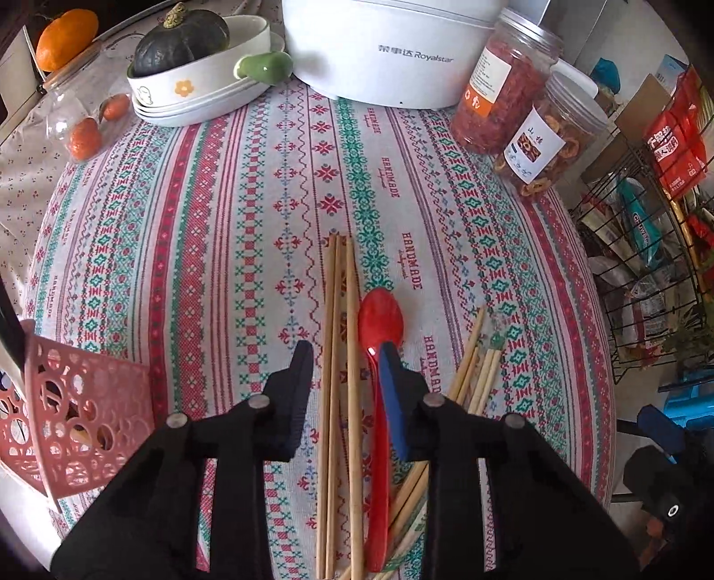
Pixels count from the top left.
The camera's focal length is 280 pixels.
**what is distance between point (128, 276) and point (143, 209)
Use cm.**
approx. 5.8 cm

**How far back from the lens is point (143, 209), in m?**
approx. 0.172 m

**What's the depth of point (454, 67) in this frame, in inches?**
approx. 6.6 in

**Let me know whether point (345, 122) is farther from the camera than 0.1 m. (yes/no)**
yes

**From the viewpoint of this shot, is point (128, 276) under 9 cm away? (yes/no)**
no

